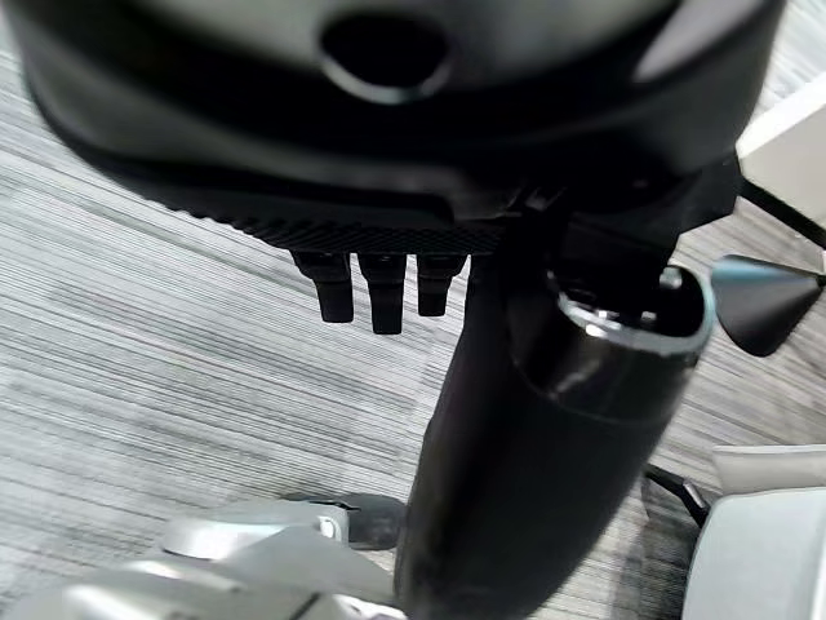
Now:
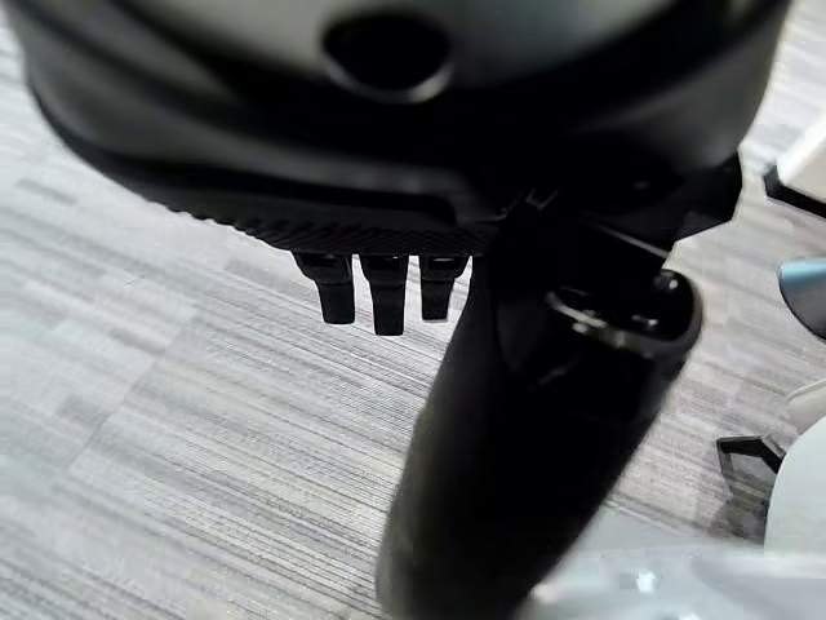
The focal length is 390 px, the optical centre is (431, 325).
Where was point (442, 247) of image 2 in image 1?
on the gripper
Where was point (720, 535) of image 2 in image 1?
[635, 559]
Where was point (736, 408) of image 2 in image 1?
hidden
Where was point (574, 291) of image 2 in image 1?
on the gripper
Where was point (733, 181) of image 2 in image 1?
on the gripper
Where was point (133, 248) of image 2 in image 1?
out of view
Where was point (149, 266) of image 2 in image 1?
out of view
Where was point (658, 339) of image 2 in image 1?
on the gripper
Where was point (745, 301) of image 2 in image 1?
hidden
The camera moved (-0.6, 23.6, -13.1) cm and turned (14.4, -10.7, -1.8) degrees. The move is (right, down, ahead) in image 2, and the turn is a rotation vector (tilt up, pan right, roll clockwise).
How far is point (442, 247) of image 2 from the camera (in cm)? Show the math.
Match in image 1: it moves with the camera, so can't triangulate
Depth ≈ 7.5 cm
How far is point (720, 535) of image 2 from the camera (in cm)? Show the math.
Match in image 1: (635, 559)
Lens distortion: small
Without the rotation = (635, 559) rotated by (-14.4, 10.7, 1.8) degrees = (796, 786)
Parallax in y = 786 - 535 = 251 px
Pixels from centre = 786 - 325 = 461 px
Depth = (focal length * move down - pixels from centre * move ahead) / parallax = (390 * 23.6 - 461 * (-13.1)) / 251 = (9204 - (-6039.1)) / 251 = 15243.1 / 251 = 60.7 cm
